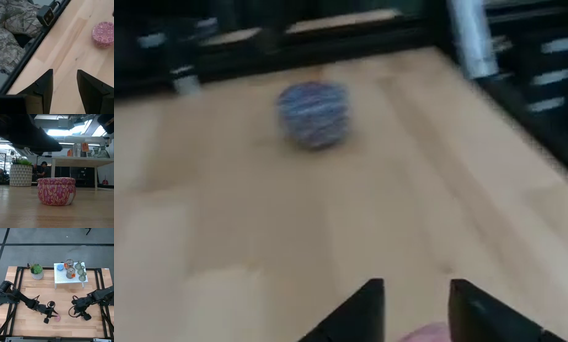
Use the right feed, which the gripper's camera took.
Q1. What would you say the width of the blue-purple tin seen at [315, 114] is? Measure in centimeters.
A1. 6.3

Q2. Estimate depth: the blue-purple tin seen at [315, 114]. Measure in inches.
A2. 12.9

